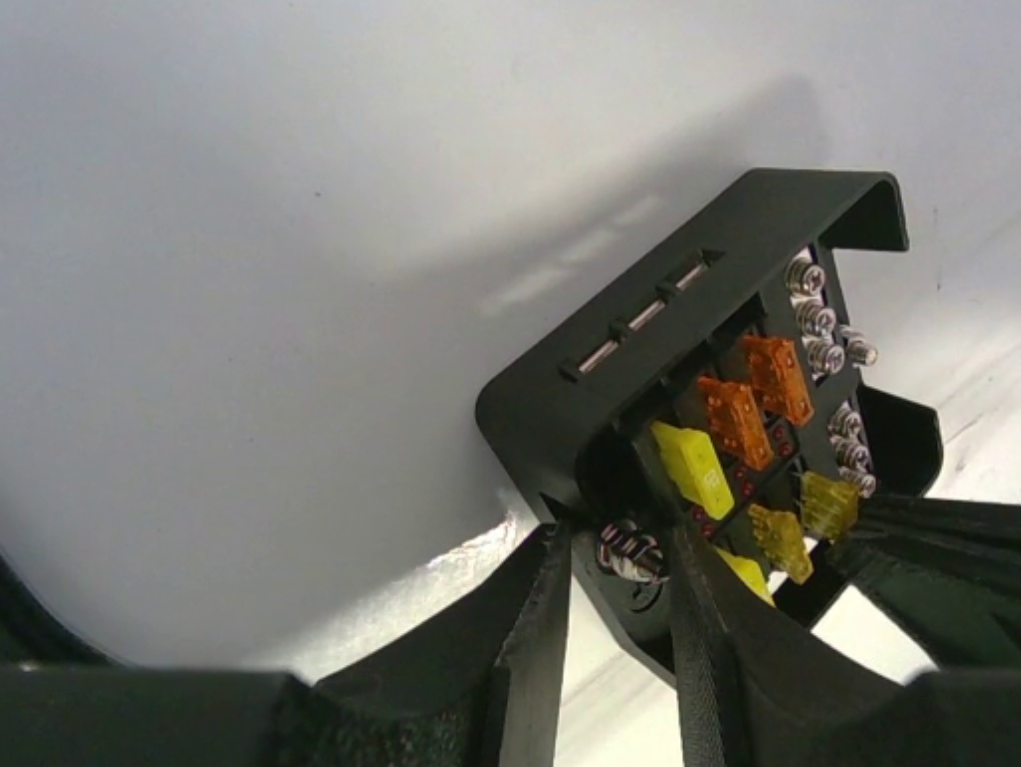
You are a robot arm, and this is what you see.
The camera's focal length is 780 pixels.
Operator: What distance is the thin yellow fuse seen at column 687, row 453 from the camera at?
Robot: 13.5 centimetres.
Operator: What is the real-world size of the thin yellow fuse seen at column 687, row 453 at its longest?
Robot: 1.7 centimetres.
